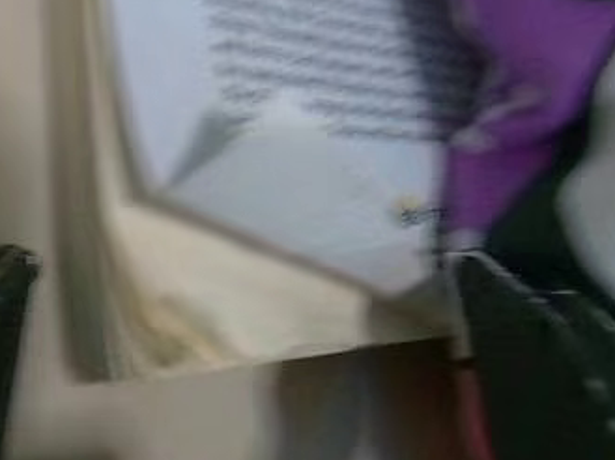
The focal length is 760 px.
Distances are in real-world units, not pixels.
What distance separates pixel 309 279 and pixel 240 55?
0.03 m

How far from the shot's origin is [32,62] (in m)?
0.10

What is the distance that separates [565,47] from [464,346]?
44mm

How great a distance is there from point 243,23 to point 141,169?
0.087 ft

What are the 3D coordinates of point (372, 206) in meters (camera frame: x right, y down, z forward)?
(0.010, -0.004, 0.121)

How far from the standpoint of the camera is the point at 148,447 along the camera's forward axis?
0.11m

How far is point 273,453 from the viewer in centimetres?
12.2

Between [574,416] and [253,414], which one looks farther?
[253,414]

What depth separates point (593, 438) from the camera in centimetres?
8.3

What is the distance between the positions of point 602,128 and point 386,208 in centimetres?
3.2

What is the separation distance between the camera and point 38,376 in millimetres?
101

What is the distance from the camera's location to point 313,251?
113 millimetres

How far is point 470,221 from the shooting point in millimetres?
127

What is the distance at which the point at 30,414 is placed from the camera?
0.330 ft

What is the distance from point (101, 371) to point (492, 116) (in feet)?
0.23

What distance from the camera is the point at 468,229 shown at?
128 mm

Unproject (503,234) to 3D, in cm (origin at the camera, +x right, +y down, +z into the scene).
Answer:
(3.0, 0.0, 12.6)

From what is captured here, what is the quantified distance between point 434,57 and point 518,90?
0.02 metres

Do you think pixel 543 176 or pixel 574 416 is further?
pixel 543 176

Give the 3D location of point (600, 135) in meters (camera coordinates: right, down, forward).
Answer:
(0.041, -0.014, 0.114)
